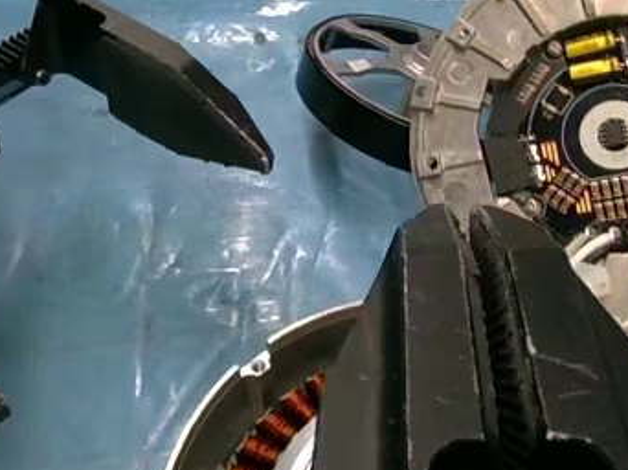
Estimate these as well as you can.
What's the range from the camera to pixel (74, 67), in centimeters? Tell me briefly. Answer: The z-distance from the camera to pixel (74, 67) is 19.0 cm.
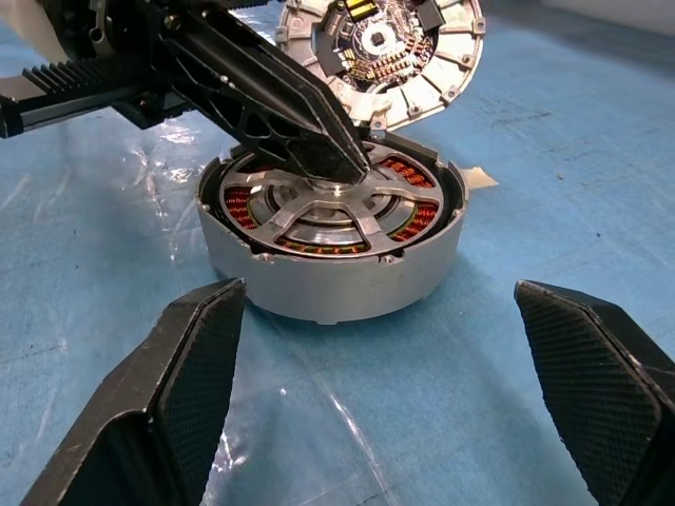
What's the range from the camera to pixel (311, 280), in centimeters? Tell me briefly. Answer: The z-distance from the camera to pixel (311, 280) is 11.8 cm.
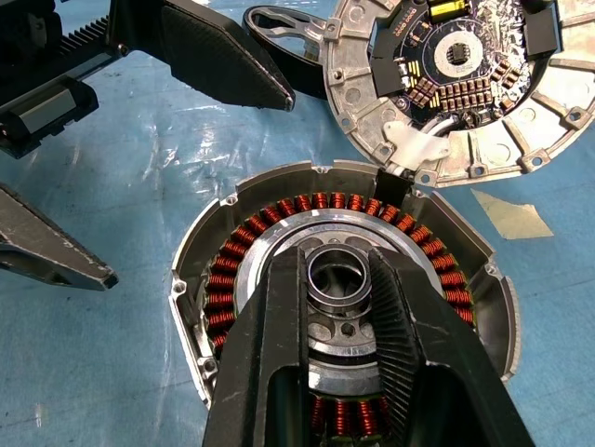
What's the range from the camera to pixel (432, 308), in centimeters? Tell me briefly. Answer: The z-distance from the camera to pixel (432, 308) is 7.1 cm.
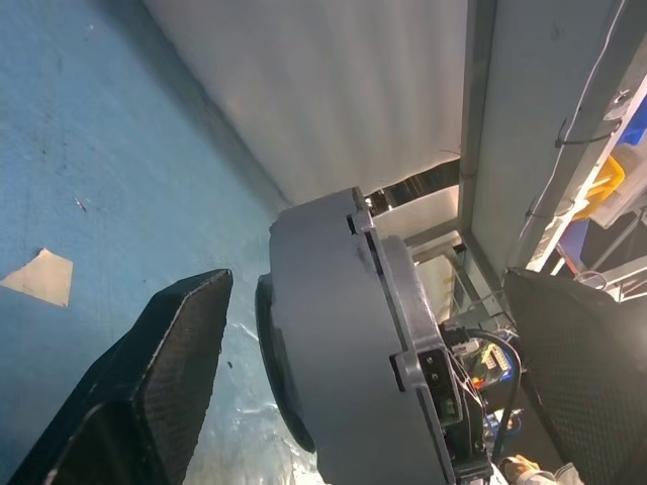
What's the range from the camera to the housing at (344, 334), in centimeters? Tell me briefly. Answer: The z-distance from the camera to the housing at (344, 334) is 8.6 cm.
